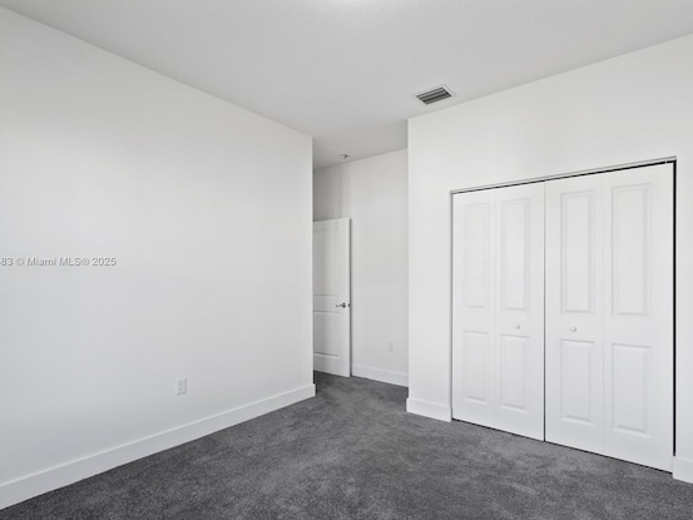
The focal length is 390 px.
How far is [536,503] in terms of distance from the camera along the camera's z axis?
7.17 ft

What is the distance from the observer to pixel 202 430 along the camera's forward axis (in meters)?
3.19

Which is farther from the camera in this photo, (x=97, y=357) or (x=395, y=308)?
(x=395, y=308)

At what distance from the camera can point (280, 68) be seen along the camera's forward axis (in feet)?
9.55

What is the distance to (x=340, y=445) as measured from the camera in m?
2.98

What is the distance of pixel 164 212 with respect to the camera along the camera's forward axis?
9.96ft

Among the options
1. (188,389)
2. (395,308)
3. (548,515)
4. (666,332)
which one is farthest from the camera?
(395,308)

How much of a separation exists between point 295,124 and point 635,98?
9.38 feet

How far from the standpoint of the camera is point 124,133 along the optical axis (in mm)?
2813

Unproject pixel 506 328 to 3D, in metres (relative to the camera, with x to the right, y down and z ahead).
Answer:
(1.32, 0.57, 3.19)

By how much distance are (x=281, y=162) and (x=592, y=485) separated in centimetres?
361

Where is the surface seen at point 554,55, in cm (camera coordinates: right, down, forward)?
(145, -142, 269)

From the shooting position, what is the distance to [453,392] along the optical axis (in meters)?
3.49

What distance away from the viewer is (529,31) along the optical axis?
7.98ft

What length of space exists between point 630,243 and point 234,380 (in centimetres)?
327

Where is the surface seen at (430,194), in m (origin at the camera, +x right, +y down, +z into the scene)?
(0.78, -0.61, 3.62)

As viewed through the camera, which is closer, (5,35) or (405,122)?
(5,35)

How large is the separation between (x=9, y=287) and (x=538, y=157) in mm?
3634

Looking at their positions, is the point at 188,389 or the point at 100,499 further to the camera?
the point at 188,389

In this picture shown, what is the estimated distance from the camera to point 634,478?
7.92ft

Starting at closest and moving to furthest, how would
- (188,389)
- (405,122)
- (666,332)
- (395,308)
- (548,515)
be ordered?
(548,515) < (666,332) < (188,389) < (405,122) < (395,308)

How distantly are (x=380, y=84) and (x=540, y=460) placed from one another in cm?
303

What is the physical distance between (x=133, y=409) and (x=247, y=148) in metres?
2.35
